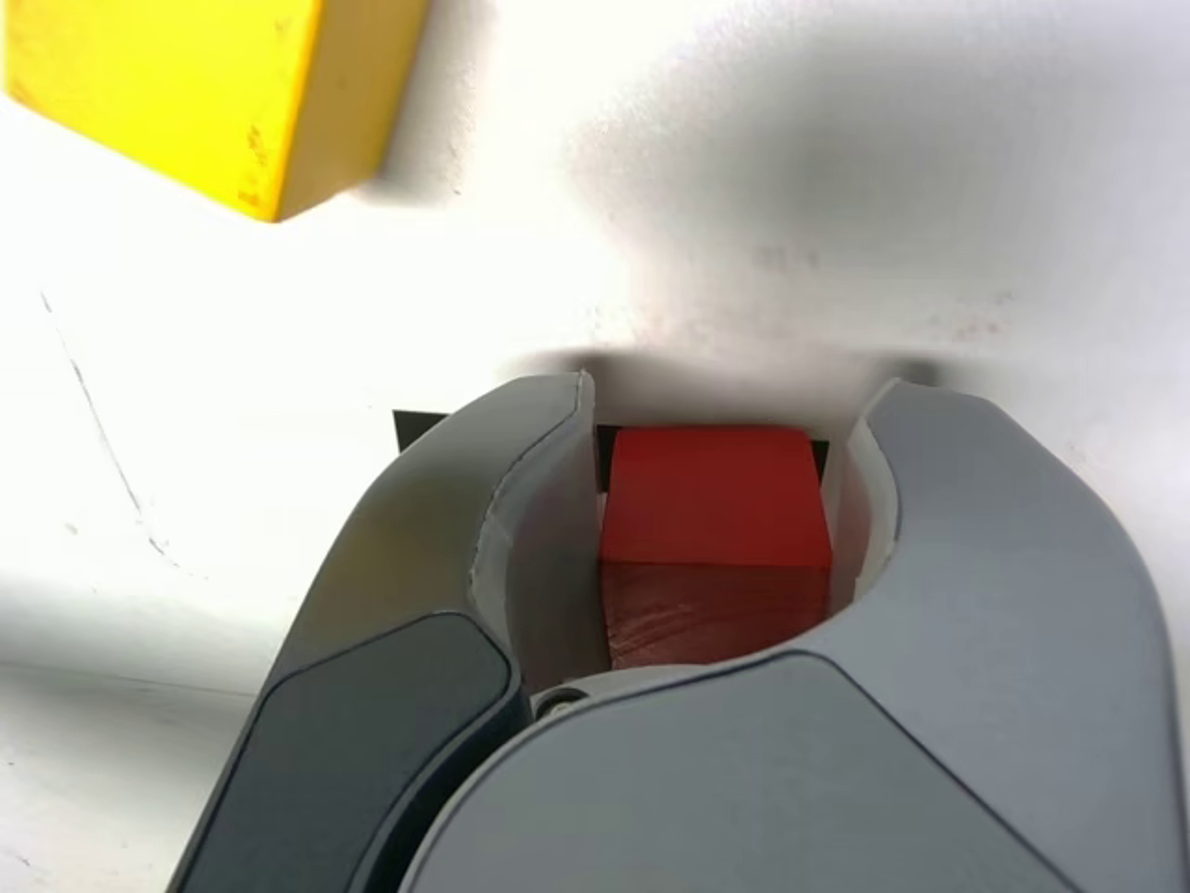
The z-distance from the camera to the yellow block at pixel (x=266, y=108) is 0.097 m.
